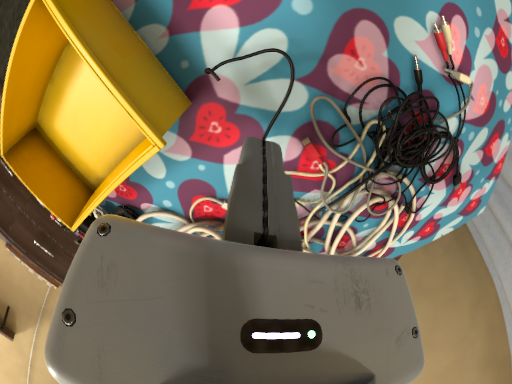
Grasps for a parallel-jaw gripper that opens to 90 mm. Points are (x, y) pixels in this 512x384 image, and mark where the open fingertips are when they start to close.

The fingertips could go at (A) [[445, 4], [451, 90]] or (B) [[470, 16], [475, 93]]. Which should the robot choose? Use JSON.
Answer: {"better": "A", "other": "misses"}

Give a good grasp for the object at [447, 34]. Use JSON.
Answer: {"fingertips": [[436, 77], [459, 49]]}

